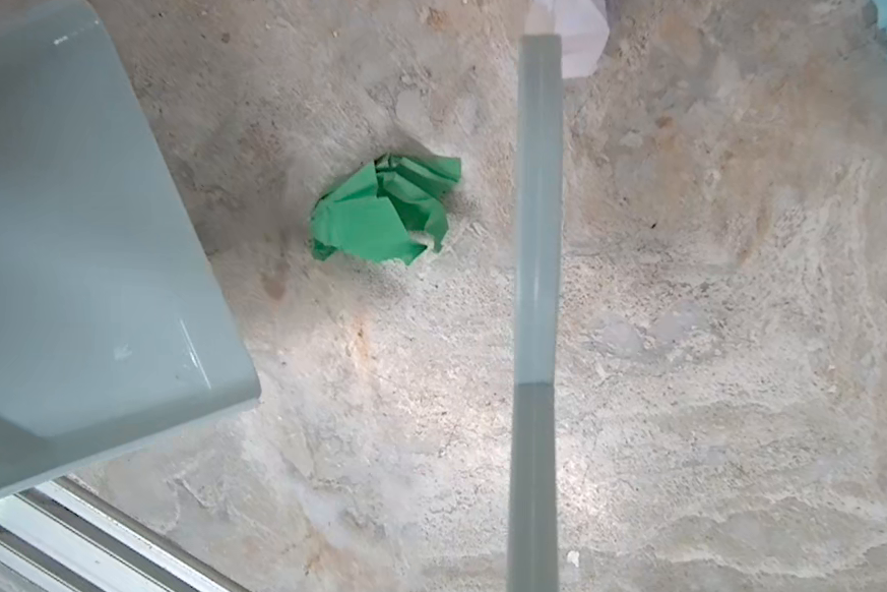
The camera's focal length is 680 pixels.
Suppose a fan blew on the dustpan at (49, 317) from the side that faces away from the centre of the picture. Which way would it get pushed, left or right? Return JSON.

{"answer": "right"}

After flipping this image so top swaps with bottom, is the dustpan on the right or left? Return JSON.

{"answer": "left"}

